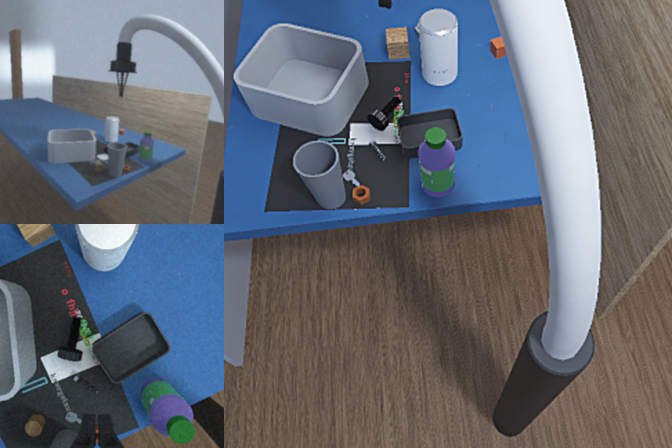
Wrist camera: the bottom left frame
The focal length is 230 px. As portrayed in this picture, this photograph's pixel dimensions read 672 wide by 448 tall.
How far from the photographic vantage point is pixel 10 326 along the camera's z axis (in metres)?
0.284

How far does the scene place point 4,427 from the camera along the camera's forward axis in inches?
15.04

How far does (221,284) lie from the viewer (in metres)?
0.376

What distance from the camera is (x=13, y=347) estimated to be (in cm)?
28.7

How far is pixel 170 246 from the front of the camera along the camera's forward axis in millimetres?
364

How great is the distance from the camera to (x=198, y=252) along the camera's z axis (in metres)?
0.368

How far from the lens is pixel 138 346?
0.376 metres

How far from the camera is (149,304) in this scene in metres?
0.373

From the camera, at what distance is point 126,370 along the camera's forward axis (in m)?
0.380

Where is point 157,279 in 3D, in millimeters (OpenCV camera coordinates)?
(69, -87, 369)

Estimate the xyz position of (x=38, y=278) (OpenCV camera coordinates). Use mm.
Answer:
(-115, -89, 357)
